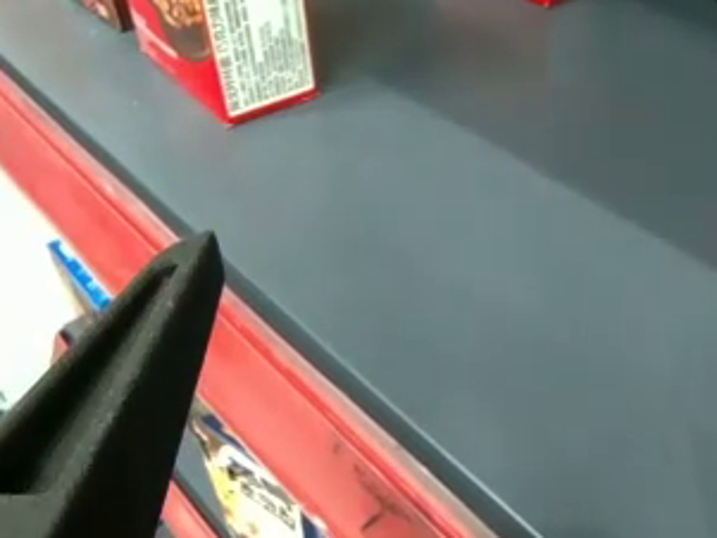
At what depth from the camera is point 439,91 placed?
400mm

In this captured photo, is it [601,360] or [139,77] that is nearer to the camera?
[601,360]

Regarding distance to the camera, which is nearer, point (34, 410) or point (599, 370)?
point (34, 410)

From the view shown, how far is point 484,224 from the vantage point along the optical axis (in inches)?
12.79

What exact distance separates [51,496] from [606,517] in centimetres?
18.7

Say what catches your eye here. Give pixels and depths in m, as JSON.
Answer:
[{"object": "grey shelf board", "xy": [499, 265], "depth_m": 0.308}]

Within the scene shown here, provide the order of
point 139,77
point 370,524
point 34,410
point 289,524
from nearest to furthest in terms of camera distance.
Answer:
point 34,410 < point 370,524 < point 139,77 < point 289,524

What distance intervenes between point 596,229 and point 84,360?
257mm

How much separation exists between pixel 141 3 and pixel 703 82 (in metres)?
0.288

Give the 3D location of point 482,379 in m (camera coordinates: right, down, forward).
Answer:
(0.044, 0.038, 0.269)

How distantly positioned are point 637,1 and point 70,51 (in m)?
0.324

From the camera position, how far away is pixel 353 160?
36.4 centimetres

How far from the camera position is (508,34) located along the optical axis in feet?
1.438

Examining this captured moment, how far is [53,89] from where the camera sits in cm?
43.0

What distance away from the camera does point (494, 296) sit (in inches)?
11.67

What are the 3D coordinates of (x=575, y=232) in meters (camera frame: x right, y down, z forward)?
(0.091, -0.016, 0.317)

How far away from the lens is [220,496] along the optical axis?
0.689 meters

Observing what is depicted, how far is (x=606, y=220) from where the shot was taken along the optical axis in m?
0.320
